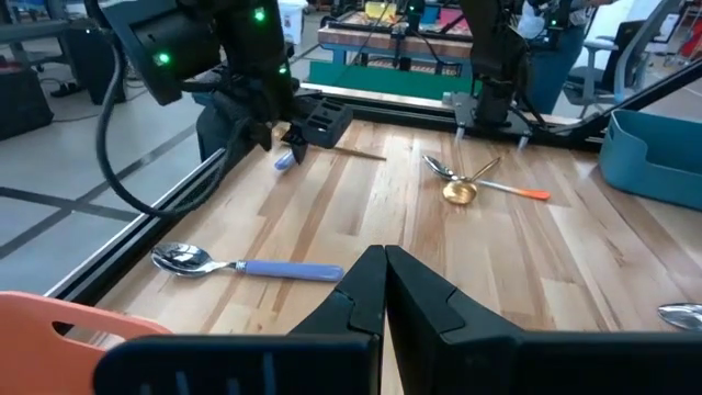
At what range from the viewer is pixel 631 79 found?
2.479 m

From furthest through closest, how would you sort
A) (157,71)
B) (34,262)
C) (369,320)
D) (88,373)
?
(34,262) → (157,71) → (88,373) → (369,320)

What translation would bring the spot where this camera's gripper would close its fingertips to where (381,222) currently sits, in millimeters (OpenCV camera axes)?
(21, 5, 285)

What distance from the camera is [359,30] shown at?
165.6 cm

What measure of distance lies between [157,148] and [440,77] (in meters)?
1.892

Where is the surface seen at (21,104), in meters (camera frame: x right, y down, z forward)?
(-2.217, -0.639, 2.349)

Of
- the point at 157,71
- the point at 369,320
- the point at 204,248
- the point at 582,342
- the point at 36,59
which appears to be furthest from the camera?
the point at 36,59

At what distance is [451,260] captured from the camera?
1.144 ft

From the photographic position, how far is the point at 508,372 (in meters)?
0.039

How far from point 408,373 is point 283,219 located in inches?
12.50

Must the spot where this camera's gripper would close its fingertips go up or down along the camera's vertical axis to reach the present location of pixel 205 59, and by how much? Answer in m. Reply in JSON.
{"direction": "up", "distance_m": 0.135}

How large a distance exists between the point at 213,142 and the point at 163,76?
0.274 metres

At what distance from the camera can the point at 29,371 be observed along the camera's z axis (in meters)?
0.194

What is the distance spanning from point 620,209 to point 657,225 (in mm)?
42

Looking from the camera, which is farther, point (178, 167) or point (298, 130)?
point (178, 167)

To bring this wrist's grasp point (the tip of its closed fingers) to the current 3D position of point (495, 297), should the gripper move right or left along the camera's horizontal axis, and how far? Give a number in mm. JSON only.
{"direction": "right", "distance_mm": 115}

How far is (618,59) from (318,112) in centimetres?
290.5

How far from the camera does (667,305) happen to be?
31.5 centimetres

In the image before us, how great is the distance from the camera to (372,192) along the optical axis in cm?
44.5

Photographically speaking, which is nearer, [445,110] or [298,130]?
[298,130]

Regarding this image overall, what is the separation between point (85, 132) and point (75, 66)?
2.505ft

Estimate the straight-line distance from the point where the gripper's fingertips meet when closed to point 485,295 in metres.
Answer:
0.240

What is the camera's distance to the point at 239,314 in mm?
276

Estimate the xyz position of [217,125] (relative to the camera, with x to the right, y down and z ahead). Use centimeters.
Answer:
(-20.4, -11.3, 53.3)

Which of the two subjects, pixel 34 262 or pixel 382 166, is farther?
pixel 34 262

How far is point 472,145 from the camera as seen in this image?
1.943 feet

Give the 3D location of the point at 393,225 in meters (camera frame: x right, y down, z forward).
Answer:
(0.044, 0.027, 0.390)
